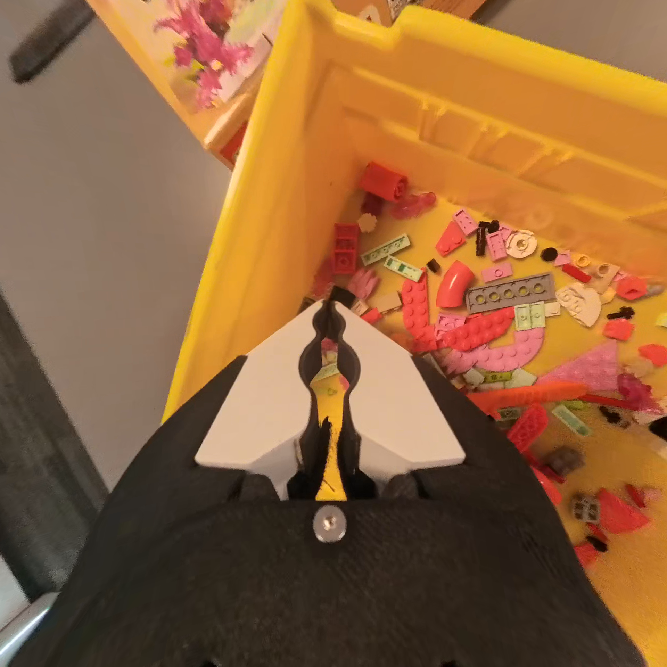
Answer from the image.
Prompt: What distance separates the surface at (627,485) from the yellow bin seen at (252,216)?
Response: 27 centimetres.

Prompt: How far away does the yellow bin seen at (252,216) sit from the point where this was shot?
Response: 11 centimetres.

Prompt: Can you tell me whether the surface at (611,413) or the surface at (73,134) is closer to the camera?
Response: The surface at (611,413).

Prompt: Compared with the surface at (472,467), is the surface at (329,473) closer to the camera?
Response: No.

Prompt: Guess how far the surface at (380,211) is from the lens.
Response: 18 centimetres.

